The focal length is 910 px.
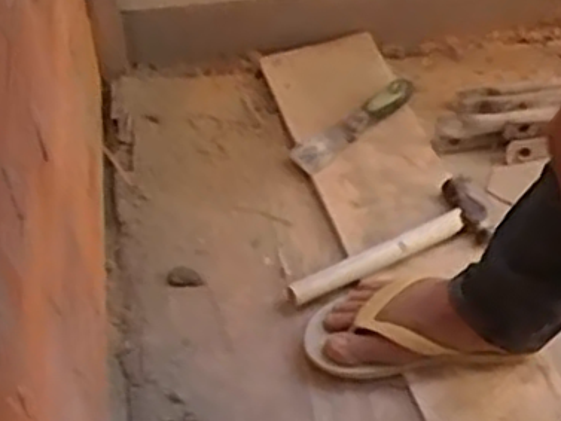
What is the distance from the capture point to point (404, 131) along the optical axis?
114.5cm

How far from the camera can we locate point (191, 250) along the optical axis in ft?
3.415

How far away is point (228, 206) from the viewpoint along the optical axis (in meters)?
1.090

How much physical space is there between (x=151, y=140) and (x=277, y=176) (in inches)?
6.47

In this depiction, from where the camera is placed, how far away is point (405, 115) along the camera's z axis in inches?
45.24

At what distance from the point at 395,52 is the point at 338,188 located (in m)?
0.263

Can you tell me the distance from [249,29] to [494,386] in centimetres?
56.2

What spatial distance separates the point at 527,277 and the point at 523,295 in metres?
0.018

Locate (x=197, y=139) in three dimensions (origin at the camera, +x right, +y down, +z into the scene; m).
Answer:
(-0.105, -0.089, 1.143)

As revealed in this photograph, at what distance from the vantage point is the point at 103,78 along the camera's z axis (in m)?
1.149

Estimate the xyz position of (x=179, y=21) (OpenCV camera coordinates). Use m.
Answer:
(-0.131, -0.244, 1.181)

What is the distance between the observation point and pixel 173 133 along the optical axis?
1.143 m

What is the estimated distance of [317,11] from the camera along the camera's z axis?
1.214 m

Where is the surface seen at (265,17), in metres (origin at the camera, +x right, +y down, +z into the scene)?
(-0.020, -0.254, 1.205)

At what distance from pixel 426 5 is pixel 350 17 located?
3.97 inches

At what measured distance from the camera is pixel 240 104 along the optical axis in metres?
1.166

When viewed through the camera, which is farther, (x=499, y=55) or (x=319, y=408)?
(x=499, y=55)

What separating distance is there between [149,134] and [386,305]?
0.383 m

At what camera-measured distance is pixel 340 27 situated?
1.229 meters

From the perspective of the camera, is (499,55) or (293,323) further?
(499,55)

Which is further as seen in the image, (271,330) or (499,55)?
(499,55)
